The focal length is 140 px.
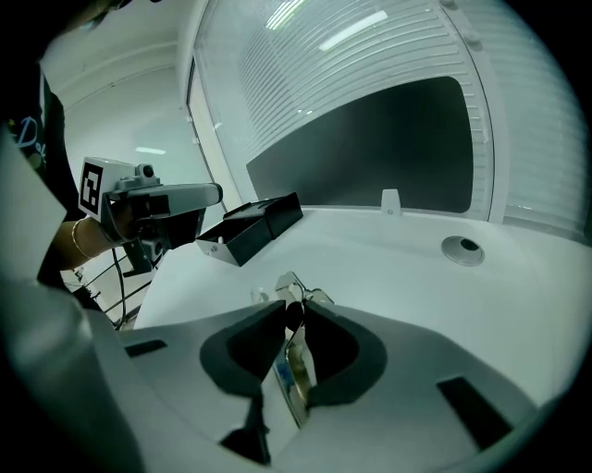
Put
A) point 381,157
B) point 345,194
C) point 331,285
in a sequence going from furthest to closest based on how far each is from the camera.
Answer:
point 345,194, point 381,157, point 331,285

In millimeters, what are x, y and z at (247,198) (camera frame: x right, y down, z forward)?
(-335, -251, 938)

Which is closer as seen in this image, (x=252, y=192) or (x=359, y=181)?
(x=359, y=181)

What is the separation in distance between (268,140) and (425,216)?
585 mm

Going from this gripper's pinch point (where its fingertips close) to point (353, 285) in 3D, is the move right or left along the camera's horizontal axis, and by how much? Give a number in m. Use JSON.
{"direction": "right", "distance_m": 0.080}

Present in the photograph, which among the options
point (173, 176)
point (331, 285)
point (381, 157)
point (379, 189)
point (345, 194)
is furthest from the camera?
point (173, 176)

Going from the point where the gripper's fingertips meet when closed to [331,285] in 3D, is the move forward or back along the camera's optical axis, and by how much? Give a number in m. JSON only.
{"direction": "forward", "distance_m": 0.065}

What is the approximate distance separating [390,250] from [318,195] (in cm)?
28.5

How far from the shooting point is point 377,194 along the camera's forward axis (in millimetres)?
283

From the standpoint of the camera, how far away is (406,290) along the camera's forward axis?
0.125 metres

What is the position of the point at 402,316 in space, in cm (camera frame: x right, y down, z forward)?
(10.4, 8.0, 10.3)

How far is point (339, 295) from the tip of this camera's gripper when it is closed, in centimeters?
7.9

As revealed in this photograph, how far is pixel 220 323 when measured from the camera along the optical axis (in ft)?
0.207

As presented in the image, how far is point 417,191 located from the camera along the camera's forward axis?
215 mm

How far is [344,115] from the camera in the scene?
238 millimetres

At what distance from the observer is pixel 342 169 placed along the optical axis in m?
0.316

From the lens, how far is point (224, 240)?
438 millimetres

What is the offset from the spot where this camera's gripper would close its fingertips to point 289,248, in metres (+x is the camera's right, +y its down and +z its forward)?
(-0.005, -0.021, 0.181)

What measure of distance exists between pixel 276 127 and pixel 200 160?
1668 millimetres

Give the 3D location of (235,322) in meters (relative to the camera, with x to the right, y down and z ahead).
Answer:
(-0.033, 0.049, 0.066)

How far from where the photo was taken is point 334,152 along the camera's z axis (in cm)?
30.8

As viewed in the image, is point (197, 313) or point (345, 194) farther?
point (345, 194)

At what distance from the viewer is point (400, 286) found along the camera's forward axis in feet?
0.432

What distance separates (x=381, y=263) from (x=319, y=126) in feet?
1.103

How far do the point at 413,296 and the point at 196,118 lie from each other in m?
2.321

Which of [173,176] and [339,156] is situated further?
[173,176]

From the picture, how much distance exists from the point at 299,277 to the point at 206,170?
201.6cm
